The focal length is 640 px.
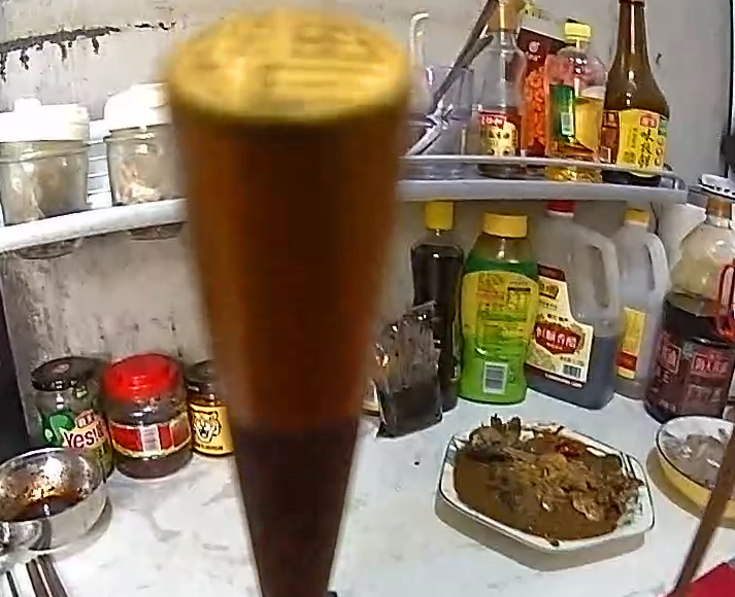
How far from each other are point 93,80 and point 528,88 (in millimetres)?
459

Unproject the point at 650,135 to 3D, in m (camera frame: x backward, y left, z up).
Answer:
(-0.717, -0.347, 0.219)

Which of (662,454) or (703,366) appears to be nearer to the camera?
(662,454)

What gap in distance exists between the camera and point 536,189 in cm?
65.6

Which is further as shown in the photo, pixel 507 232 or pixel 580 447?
pixel 507 232

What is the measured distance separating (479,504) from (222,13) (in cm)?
53.6

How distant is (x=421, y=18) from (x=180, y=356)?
0.477 metres

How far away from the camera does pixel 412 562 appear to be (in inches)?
19.75

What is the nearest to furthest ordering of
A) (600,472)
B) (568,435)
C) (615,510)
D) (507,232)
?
(615,510)
(600,472)
(568,435)
(507,232)

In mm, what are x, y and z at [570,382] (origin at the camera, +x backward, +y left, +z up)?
(-798, -266, -98)

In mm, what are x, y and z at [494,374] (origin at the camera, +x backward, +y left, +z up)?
(-784, -159, -90)

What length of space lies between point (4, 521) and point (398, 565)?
0.351 metres

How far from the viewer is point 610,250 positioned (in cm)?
77.0

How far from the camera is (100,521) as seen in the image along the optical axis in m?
0.537

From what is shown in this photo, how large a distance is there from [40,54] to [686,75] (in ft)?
2.940

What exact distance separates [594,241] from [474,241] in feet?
0.517

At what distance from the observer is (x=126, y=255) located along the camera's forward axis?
616 millimetres

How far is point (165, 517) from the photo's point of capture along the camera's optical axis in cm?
55.0

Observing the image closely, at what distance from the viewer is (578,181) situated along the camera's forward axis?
69.4 centimetres

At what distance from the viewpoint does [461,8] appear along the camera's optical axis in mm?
708

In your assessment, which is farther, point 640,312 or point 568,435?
point 640,312

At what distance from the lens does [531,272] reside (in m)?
0.768

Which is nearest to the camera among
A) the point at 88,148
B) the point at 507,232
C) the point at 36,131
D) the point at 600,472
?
the point at 36,131
